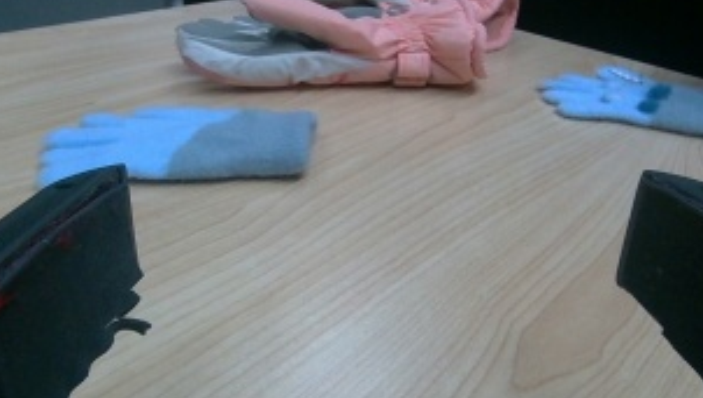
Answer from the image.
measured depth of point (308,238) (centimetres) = 20.8
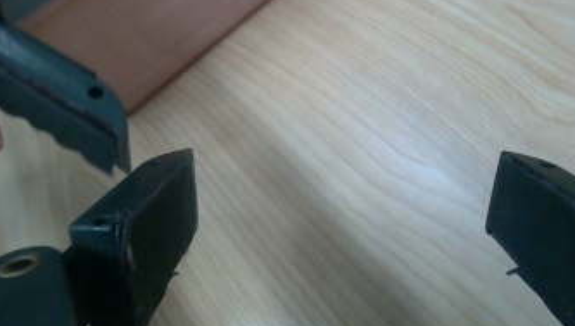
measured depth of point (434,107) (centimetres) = 16.5
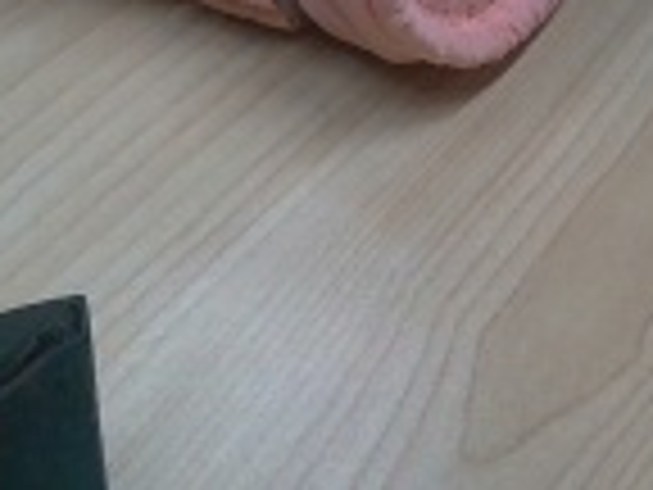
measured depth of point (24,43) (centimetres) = 21.0
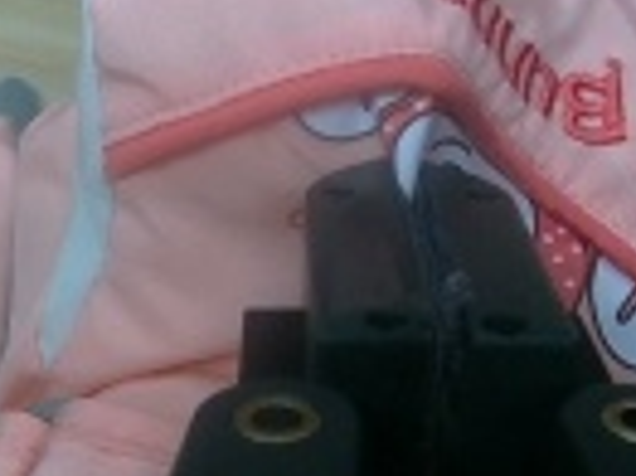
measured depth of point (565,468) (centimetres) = 7.3
